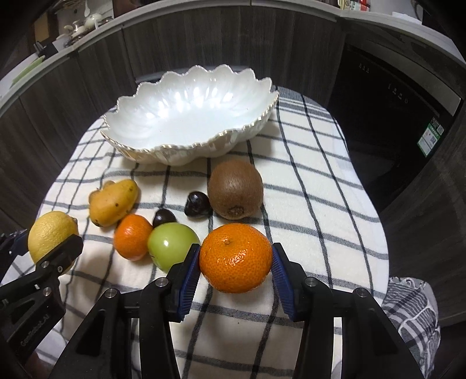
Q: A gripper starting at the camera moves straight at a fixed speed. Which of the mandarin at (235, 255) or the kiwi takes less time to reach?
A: The mandarin.
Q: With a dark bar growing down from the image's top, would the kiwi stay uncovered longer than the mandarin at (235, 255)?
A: No.
